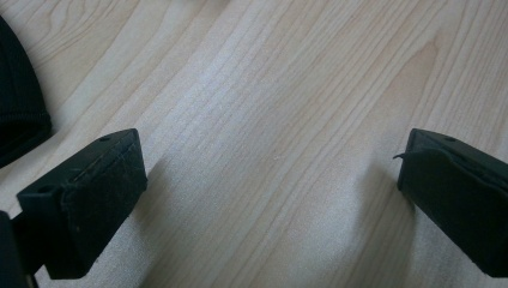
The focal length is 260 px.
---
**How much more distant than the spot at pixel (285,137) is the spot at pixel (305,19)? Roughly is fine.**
About 23 mm.

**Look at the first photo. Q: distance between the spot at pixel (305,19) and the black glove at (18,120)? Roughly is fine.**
About 125 mm.

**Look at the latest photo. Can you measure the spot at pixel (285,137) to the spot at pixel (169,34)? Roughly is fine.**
About 75 mm.

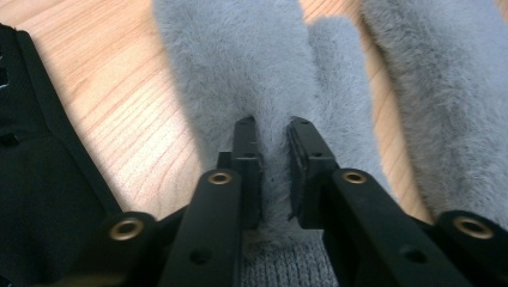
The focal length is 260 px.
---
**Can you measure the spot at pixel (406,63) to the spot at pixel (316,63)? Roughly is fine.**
About 49 mm.

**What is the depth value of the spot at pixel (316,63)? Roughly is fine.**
About 146 mm.

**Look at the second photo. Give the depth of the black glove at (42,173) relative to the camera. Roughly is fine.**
About 111 mm.

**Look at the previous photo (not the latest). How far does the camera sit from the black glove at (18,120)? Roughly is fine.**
About 90 mm.

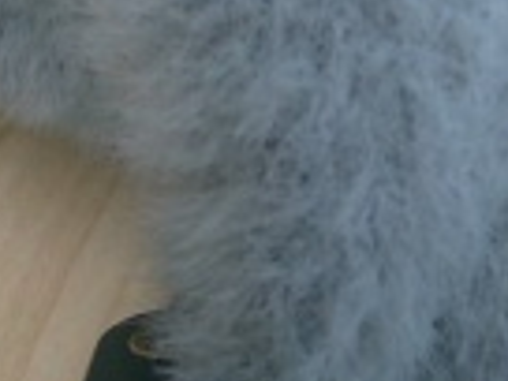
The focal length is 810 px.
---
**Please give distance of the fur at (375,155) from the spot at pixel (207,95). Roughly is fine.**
About 15 mm.

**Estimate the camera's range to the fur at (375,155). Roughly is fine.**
About 67 mm.

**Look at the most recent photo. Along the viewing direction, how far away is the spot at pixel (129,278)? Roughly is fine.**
About 118 mm.

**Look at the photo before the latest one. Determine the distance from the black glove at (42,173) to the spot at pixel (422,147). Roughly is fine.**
About 179 mm.

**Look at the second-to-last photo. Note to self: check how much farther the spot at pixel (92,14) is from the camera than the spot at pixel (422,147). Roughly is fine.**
About 21 mm.

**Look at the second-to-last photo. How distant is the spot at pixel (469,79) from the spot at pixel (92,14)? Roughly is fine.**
About 204 mm.

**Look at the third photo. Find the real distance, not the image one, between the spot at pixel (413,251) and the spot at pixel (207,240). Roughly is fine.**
About 17 mm.

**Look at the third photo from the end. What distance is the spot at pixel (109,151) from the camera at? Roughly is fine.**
About 69 mm.

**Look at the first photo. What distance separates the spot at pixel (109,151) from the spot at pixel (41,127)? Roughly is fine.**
About 52 mm.

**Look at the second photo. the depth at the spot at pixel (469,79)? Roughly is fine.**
About 118 mm.

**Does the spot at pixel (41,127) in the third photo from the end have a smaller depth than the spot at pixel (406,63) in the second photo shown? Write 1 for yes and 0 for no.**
1

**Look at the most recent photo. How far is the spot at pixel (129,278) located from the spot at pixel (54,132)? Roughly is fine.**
About 23 mm.

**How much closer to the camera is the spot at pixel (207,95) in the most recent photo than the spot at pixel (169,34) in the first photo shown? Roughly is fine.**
54 mm.

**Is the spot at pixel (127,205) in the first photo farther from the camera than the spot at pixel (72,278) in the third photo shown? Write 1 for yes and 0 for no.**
0

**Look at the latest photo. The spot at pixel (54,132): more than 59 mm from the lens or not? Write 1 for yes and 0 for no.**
1

